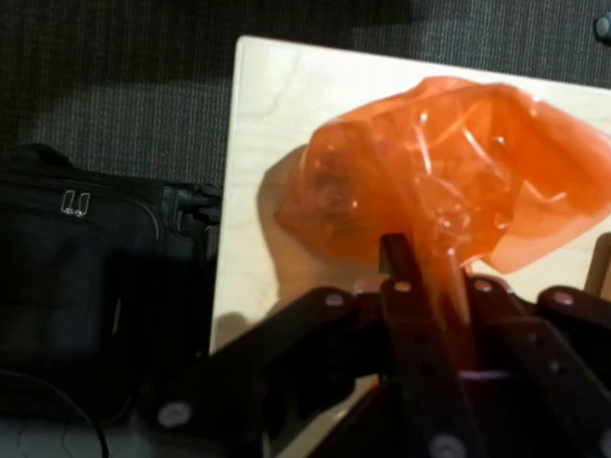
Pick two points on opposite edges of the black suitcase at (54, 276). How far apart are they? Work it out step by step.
Physical span ≈ 40.0 cm
Endpoints: (46, 416), (62, 155)
Span in the image = √((62 − 46)² + (416 − 155)²) = 261 px
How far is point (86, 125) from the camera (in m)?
0.903
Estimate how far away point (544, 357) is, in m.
0.093
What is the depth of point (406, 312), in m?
0.115
